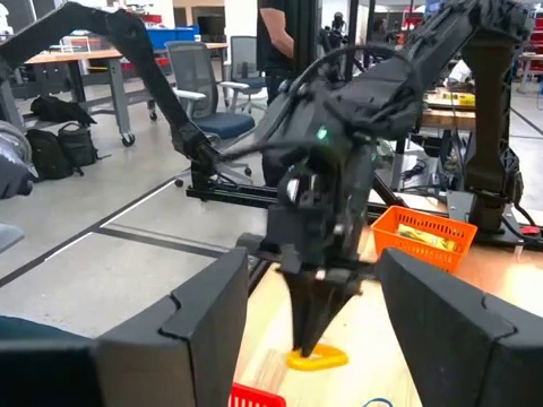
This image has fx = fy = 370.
The camera sees the surface at (234, 325) at a depth of 8.6 cm.
Going straight from the surface at (135, 239) to the surface at (234, 325) covers 240.3 cm.
The camera sees the surface at (523, 339) at a depth of 5.6 cm.
Of the two, the surface at (386, 126) and the surface at (529, 155), the one nearest the camera is the surface at (386, 126).
The distance between the lens and the surface at (135, 239) is 233.0 cm.
In camera coordinates, the surface at (447, 384) has a depth of 7.2 cm.
